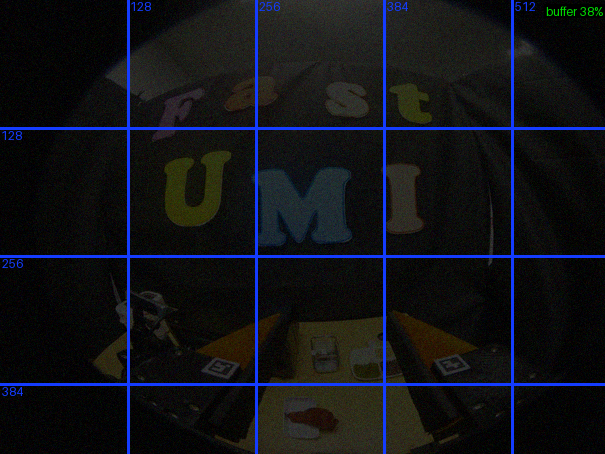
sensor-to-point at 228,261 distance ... 693 millimeters.
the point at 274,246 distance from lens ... 687 millimeters.
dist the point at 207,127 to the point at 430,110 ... 997 millimeters.
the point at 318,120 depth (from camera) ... 673 millimeters.
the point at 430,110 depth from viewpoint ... 655 millimeters.
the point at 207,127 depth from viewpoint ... 678 millimeters.
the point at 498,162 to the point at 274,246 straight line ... 990 millimeters.
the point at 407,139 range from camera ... 661 millimeters.
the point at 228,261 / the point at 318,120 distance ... 675 millimeters.
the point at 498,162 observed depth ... 498 millimeters.
